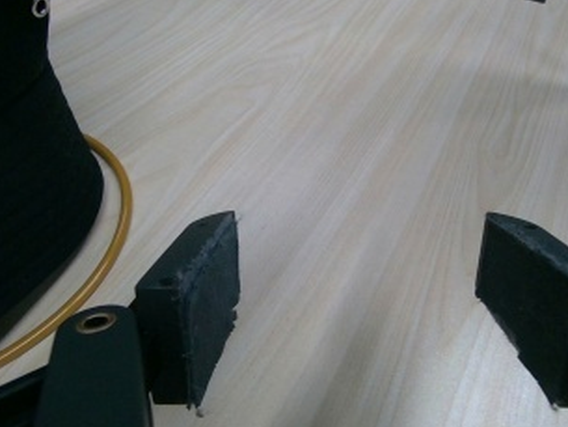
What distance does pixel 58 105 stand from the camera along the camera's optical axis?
0.180 metres

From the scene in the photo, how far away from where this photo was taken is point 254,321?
7.10 inches

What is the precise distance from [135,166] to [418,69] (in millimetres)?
219

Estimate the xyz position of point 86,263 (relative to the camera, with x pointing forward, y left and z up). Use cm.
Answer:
(19.9, 9.2, -2.4)

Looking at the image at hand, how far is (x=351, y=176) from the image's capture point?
0.236 meters

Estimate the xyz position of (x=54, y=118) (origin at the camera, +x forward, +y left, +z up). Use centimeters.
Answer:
(17.7, 9.4, 3.9)

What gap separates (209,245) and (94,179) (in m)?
0.148

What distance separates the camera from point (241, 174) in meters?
0.236

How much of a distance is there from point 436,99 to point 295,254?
0.553ft

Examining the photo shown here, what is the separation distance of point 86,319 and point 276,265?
0.130 m

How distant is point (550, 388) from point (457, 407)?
3.90 inches

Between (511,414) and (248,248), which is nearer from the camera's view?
(511,414)

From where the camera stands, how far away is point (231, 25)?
1.125 ft

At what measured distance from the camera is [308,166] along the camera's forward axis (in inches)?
9.46

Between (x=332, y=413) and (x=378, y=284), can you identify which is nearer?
(x=332, y=413)

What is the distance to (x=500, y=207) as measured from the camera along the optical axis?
22.1 centimetres

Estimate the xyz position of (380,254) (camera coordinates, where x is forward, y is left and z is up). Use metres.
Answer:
(0.202, -0.049, -0.021)

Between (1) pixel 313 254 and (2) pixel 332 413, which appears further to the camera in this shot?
(1) pixel 313 254

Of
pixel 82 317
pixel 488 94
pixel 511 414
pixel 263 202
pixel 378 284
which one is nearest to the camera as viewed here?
pixel 82 317

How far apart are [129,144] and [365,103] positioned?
6.14 inches

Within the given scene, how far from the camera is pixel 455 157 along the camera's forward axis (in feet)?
0.809

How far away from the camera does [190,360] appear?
2.92 inches

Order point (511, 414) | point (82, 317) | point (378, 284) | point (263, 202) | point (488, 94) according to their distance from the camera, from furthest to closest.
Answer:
point (488, 94) > point (263, 202) > point (378, 284) > point (511, 414) > point (82, 317)
